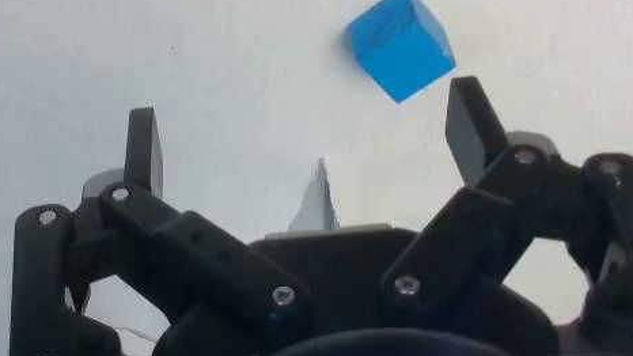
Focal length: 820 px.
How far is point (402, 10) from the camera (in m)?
0.554
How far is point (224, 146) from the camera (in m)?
0.684
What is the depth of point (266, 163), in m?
0.697
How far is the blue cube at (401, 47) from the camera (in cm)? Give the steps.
Physical span: about 6.5 cm
Endpoints: (373, 7), (428, 83)
Span in pixels = sqrt((428 - 373)^2 + (83 - 7)^2) = 94 px
Distance = focal length * physical span / span in pixels = 820 * 6.5 / 94 = 56.7 cm
